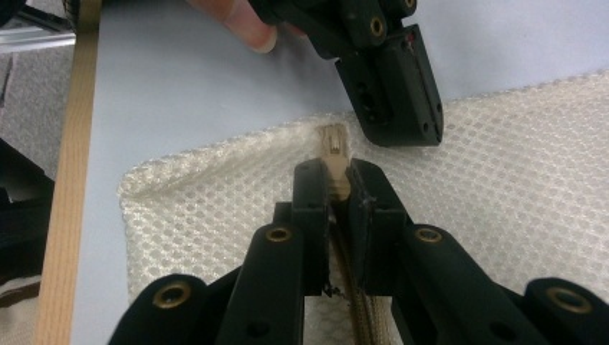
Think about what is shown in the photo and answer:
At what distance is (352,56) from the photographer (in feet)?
0.303

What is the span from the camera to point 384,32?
87 millimetres

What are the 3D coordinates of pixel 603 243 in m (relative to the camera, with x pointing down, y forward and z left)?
(0.025, 0.107, -0.104)

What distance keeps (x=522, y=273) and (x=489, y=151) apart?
0.149ft

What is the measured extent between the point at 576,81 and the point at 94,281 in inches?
8.49

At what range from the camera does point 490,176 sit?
0.386 ft

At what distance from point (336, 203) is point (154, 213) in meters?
0.068

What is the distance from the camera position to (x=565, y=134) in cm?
12.4

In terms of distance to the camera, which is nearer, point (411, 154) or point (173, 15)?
point (411, 154)

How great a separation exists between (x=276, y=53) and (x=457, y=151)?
3.62 inches

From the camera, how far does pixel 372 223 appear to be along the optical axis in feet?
0.234

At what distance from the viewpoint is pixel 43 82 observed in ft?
2.959

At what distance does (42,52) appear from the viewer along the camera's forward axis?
3.104ft

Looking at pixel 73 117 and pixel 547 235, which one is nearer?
pixel 547 235

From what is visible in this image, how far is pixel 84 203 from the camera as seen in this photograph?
133 millimetres

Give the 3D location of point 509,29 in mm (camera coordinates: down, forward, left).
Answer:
(-69, 149, -99)

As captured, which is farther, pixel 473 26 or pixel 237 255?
pixel 473 26

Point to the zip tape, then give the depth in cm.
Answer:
(362, 316), 8.5 cm
